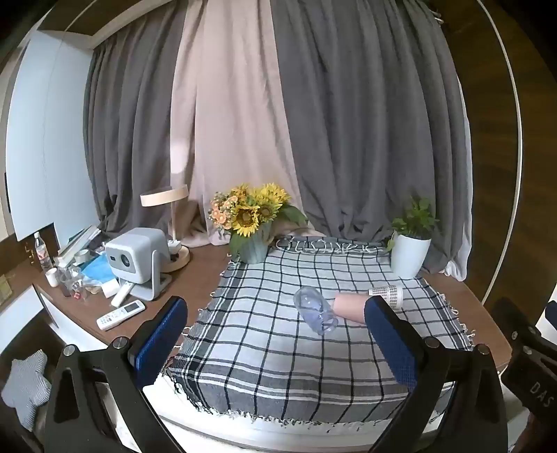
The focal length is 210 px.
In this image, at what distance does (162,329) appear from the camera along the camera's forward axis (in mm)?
81

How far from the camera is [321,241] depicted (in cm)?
83.6

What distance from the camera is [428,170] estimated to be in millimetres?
583

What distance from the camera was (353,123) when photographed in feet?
2.098

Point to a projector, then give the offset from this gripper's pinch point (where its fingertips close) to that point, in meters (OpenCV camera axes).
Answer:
(136, 258), offset (-0.368, 0.021, 0.346)

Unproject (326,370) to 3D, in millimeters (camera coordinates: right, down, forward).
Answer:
(100, 265, 358)

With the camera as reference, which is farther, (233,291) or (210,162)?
(210,162)

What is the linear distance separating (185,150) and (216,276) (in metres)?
0.509

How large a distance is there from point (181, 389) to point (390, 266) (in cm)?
75.9

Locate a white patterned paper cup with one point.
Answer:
(388, 294)

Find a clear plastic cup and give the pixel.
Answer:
(315,309)

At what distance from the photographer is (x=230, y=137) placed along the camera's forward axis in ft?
2.348

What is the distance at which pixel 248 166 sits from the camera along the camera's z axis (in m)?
0.771

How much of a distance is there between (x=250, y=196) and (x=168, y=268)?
38.3 cm

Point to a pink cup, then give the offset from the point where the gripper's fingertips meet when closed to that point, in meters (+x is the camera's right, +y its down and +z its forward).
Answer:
[350, 308], offset (0.175, 0.134, 0.337)

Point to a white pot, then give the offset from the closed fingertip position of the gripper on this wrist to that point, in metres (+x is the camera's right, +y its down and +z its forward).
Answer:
(411, 240), offset (0.424, -0.024, 0.447)

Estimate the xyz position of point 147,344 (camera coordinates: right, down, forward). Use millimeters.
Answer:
(-52, 44, 67)

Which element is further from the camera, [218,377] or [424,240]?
[424,240]

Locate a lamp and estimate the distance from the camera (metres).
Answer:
(165,197), 0.613 metres

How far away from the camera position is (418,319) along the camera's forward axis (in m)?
0.450

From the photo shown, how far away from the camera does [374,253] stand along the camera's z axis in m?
0.793

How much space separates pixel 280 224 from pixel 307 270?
22.6cm

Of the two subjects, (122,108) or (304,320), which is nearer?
(304,320)
